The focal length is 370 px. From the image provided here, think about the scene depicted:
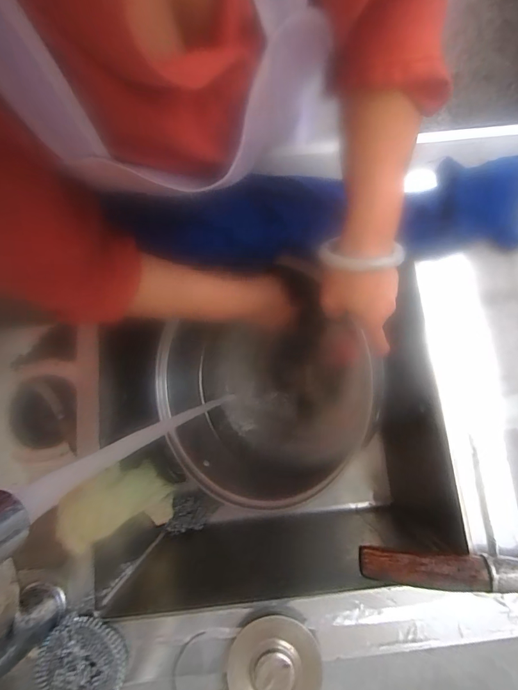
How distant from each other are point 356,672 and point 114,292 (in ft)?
1.37

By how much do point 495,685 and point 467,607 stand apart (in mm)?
69

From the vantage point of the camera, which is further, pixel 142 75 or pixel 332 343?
pixel 332 343

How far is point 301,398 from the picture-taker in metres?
0.54

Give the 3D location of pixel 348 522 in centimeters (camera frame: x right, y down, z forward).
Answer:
(13.8, 26.8, 57.1)

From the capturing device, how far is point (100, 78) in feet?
0.58

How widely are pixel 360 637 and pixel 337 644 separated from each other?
23 mm

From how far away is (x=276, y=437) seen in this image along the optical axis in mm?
548

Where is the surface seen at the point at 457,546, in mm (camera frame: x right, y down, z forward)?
(268, 269, 497)

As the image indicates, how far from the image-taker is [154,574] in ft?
1.62

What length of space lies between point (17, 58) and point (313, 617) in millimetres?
468

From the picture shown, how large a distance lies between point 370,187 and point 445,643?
1.392ft

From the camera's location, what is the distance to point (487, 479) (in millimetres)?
371

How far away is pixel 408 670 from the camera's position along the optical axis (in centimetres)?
35.5

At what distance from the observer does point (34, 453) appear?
2.066 ft

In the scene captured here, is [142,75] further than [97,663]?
No

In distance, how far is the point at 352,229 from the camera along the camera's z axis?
12.13 inches

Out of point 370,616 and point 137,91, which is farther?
point 370,616

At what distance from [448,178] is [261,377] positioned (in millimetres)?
361

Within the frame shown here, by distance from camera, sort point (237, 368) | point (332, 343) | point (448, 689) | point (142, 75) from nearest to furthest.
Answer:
point (142, 75), point (448, 689), point (332, 343), point (237, 368)

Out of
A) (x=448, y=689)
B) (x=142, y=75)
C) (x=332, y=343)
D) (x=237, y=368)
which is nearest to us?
(x=142, y=75)

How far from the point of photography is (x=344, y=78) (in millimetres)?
277

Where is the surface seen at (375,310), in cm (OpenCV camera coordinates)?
(11.0, -3.4, 33.6)
